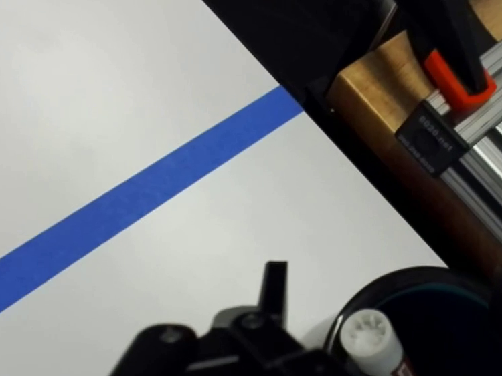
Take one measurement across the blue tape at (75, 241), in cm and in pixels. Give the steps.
True span ≈ 2.3 cm
Opposite edges: (61, 220), (84, 255)
Span in the image = √((84 − 61)² + (255 − 220)²) = 42 px
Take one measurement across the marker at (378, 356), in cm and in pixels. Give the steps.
True span ≈ 1.7 cm
Opposite edges: (359, 367), (401, 345)
Span in the image = √((401 − 359)² + (367 − 345)²) = 47 px
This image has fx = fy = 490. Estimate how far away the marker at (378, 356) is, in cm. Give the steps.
Depth = focal length × true span / span in the image = 490 × 1.7 / 47 = 17.7 cm
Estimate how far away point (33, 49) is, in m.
0.293
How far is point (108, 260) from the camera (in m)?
0.262
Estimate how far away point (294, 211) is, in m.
0.298
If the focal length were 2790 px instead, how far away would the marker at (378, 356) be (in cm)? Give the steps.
Depth = focal length × true span / span in the image = 2790 × 1.7 / 47 = 100.9 cm
